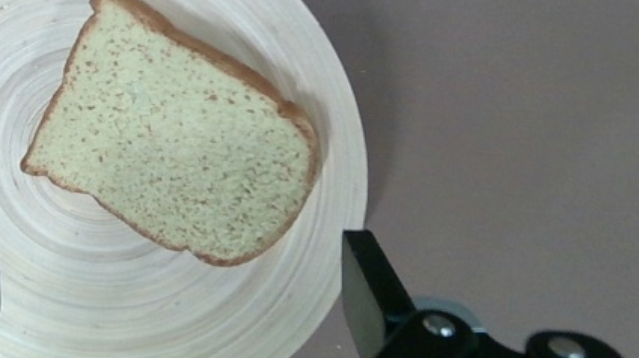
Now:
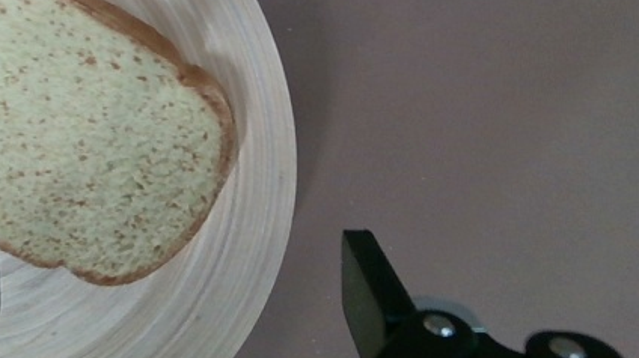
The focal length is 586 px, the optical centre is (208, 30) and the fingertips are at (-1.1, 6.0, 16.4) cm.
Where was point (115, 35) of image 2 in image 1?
[231, 79]
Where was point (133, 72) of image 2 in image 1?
[244, 107]
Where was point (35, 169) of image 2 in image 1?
[170, 175]
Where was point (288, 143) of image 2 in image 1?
[360, 162]
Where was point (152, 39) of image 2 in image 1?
[258, 82]
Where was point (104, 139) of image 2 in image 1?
[221, 155]
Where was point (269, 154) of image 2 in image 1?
[345, 170]
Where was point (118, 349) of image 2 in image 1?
[226, 317]
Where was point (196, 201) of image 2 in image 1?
[289, 203]
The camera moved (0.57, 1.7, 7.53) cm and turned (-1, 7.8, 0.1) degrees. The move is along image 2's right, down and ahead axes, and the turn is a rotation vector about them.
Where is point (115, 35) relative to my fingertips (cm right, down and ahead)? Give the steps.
Match in image 1: (231, 79)
Lens distortion: small
With the camera's turn undone = (231, 79) rotated by (1, -7.8, -0.1) degrees = (151, 69)
Shift in x = 151 - 115 = 36 px
Pixels from centre = 151 - 208 = -57 px
Depth = (focal length · move right - pixels from centre · move ahead) / shift = (586 · 0.57 - (-57) · 7.53) / 36 = (334.02 - (-429.21)) / 36 = 763.23 / 36 = 21.2 cm
Right of the camera = (x - centre x) · depth / focal length = (115 - 208) · 21.2 / 586 = -3.4 cm
Down from the camera = (y - centre y) · depth / focal length = (35 - 30) · 21.2 / 586 = 0.2 cm
Offset = (right, down, depth) - fingertips = (-3.4, 0.2, 21.2) - (-1.1, 6.0, 16.4) = (-2.3, -5.8, 4.8) cm
Would closing now pinch that exact spot? no
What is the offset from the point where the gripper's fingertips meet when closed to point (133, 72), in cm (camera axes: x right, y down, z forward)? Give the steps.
Match in image 1: (244, 107)
Lens distortion: small
With the camera's turn undone = (244, 107) rotated by (1, -7.8, -0.1) degrees = (164, 97)
Shift in x = 164 - 133 = 31 px
Pixels from centre = 164 - 208 = -44 px
Depth = (focal length · move right - pixels from centre · move ahead) / shift = (586 · 0.57 - (-44) · 7.53) / 31 = (334.02 - (-331.32)) / 31 = 665.34 / 31 = 21.5 cm
Right of the camera = (x - centre x) · depth / focal length = (133 - 208) · 21.5 / 586 = -2.8 cm
Down from the camera = (y - centre y) · depth / focal length = (72 - 30) · 21.5 / 586 = 1.5 cm
Offset = (right, down, depth) - fingertips = (-2.8, 1.5, 21.5) - (-1.1, 6.0, 16.4) = (-1.7, -4.5, 5.1) cm
Would closing now pinch that exact spot? no
